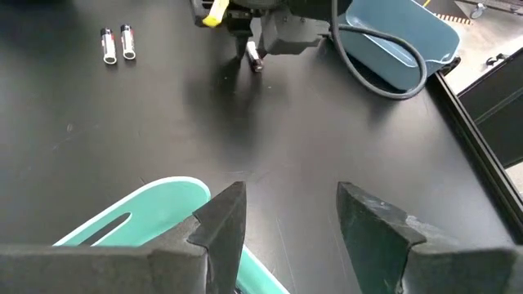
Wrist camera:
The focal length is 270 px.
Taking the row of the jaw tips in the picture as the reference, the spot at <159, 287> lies below it.
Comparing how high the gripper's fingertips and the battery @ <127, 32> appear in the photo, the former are lower.
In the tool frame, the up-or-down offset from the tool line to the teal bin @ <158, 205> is 5.7 centimeters down.
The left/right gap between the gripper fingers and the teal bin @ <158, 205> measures 9.2 centimeters left.
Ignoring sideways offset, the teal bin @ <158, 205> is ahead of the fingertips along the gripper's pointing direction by 8.1 centimeters.
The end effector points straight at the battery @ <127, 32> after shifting 19.0 centimeters left and 7.8 centimeters up.
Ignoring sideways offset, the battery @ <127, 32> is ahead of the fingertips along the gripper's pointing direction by 28.2 centimeters.
